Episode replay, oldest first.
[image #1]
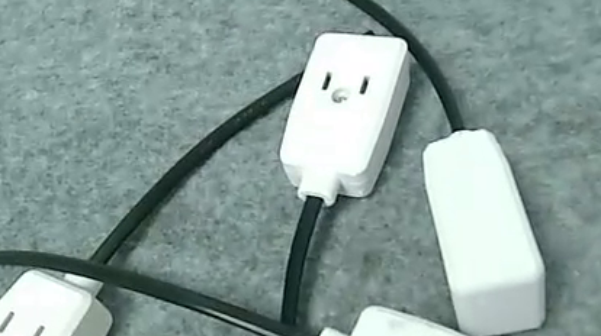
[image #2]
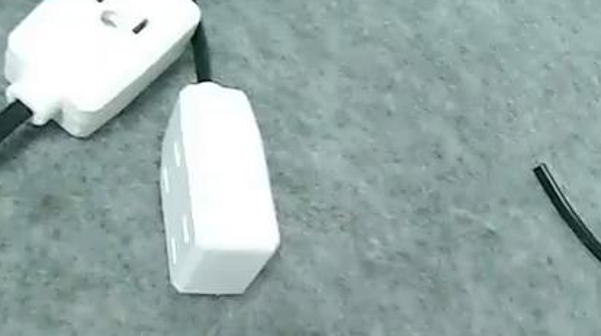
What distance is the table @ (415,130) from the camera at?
Roughly 9.6 in.
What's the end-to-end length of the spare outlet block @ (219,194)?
Roughly 2.2 in.
